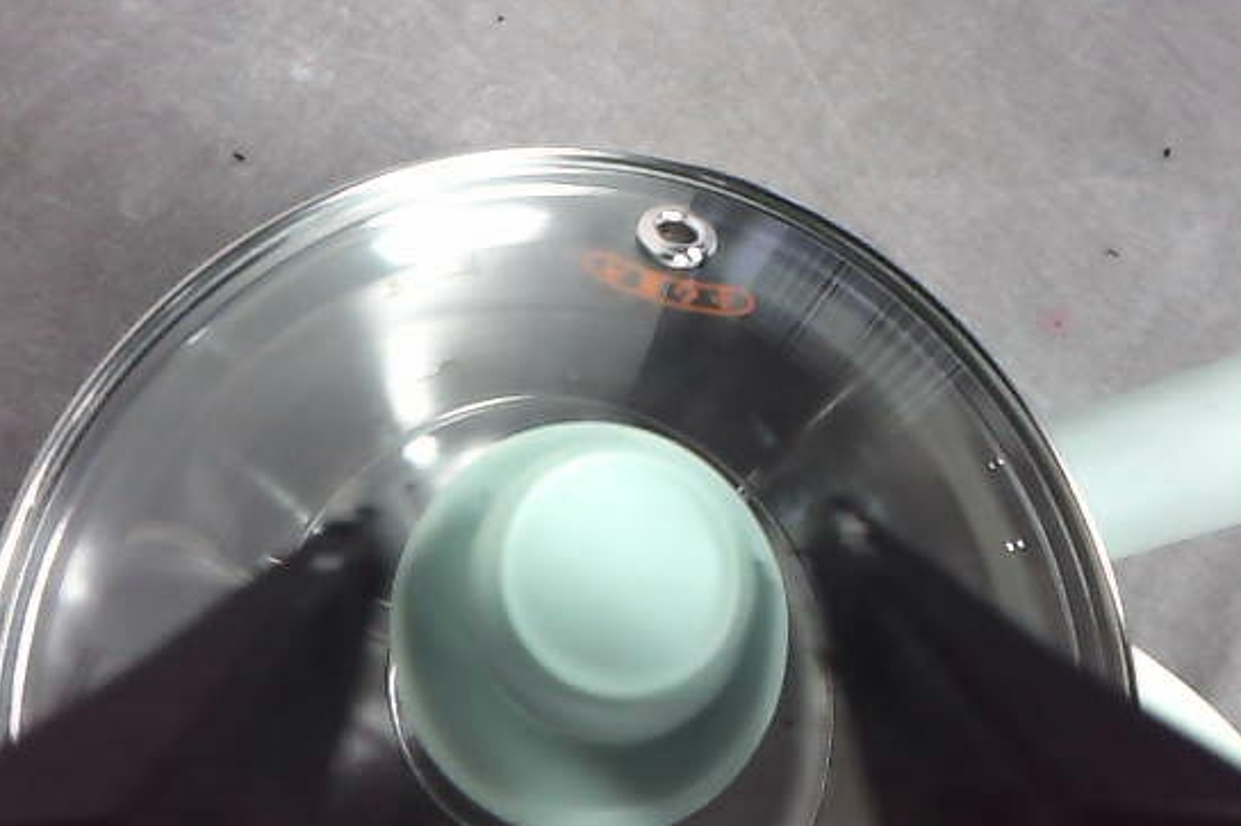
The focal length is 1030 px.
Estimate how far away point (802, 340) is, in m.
0.179
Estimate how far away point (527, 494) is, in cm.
11.1
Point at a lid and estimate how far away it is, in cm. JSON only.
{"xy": [588, 306], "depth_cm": 18.4}
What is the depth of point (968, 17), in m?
0.396
